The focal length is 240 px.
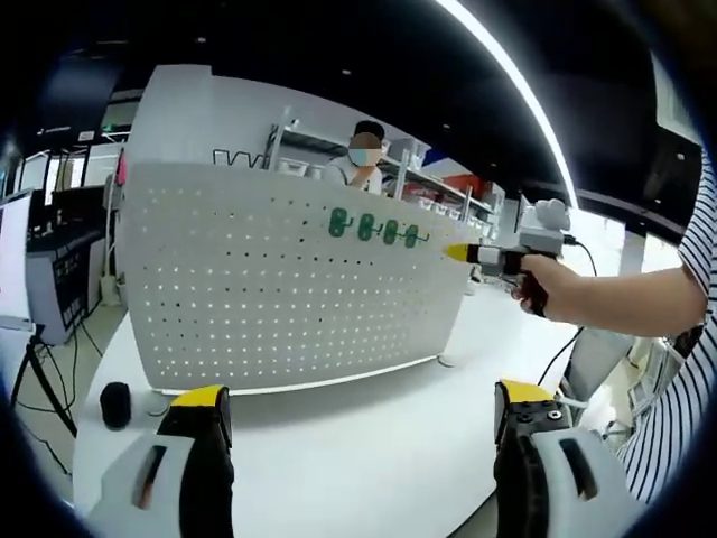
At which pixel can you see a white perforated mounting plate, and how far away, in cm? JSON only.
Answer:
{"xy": [258, 291], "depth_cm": 32.3}

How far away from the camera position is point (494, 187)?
436.1cm

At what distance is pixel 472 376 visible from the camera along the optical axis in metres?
0.551

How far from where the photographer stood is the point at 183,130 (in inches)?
65.06

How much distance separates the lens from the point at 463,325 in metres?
0.902

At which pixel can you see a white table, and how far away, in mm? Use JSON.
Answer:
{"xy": [371, 448], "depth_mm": 307}

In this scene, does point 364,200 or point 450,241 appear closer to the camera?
point 364,200

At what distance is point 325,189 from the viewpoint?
32.5 cm

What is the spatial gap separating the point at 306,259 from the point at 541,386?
736 mm

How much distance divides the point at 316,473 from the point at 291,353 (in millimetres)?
208

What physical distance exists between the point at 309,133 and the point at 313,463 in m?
2.468

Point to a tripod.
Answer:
(49, 393)

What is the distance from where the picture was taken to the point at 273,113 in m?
2.185

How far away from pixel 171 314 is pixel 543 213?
53.6 centimetres

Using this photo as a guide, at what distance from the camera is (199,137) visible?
1815 mm

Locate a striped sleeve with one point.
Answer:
(682, 381)

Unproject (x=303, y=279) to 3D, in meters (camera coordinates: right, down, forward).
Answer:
(-0.087, 0.005, 0.354)

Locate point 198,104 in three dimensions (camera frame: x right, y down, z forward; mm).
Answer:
(-1790, -1898, 1633)

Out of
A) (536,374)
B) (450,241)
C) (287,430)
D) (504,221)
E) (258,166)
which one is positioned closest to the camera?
(287,430)

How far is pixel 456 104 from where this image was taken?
2.206m
